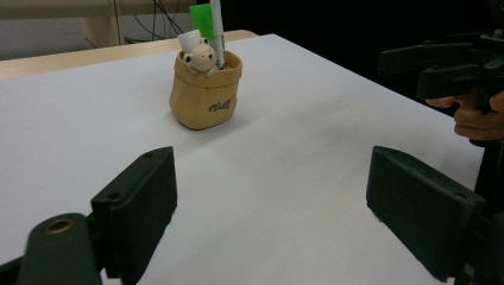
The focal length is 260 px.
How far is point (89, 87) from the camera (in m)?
0.342
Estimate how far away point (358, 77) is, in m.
0.559
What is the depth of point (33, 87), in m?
0.321
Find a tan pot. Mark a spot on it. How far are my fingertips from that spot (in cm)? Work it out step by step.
Where the fingertips would meet: at (273, 159), depth ≈ 11.4 cm
Tan pot: at (203, 95), depth ≈ 28.8 cm
Forward = object depth − fingertip depth = 28.8 − 11.4 = 17.4 cm
Right of the fingertips ≈ -6.3 cm
Down from the fingertips ≈ -6.0 cm
Straight-line distance = √(forward² + right² + down²) = √(17.4² + (-6.3)² + (-6.0)²) = 19.5 cm
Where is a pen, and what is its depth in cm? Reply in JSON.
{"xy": [218, 25], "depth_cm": 30.0}
